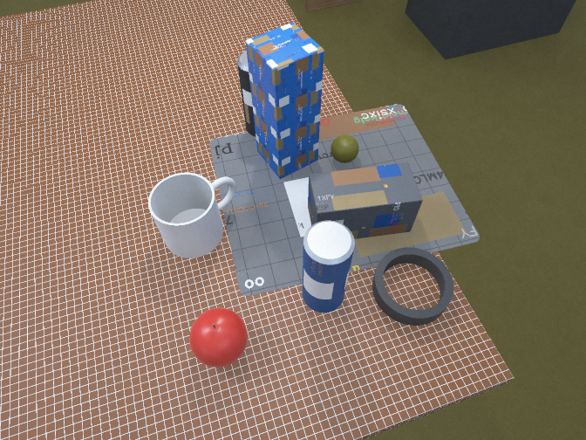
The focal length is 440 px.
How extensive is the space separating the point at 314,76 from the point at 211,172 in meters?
0.226

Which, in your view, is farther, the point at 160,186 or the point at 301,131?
the point at 301,131

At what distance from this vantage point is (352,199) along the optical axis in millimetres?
553

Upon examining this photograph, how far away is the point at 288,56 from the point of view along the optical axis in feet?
1.694

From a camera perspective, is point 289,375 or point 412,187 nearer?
point 289,375

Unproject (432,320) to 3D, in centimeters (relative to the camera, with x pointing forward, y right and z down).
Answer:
(53.8, 17.2, 12.3)

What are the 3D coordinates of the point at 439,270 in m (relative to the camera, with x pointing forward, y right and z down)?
(0.555, 0.185, 0.063)

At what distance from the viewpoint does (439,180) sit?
2.180 feet

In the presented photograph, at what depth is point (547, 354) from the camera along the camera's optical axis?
4.371 ft

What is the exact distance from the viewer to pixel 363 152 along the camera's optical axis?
697 millimetres

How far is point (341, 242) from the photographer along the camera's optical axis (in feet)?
1.472

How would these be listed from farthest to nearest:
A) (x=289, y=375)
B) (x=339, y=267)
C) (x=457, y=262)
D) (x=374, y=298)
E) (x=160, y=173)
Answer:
(x=457, y=262), (x=160, y=173), (x=374, y=298), (x=289, y=375), (x=339, y=267)

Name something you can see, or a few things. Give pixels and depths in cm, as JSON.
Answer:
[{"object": "box", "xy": [366, 199], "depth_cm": 55.2}, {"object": "ball", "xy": [344, 148], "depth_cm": 65.1}, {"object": "can", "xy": [326, 264], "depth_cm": 44.0}]

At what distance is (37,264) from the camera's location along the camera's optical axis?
1.937ft

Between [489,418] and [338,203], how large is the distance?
3.359ft

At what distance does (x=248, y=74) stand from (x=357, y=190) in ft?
0.738

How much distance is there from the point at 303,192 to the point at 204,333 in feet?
0.874

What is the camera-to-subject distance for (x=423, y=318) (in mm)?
518
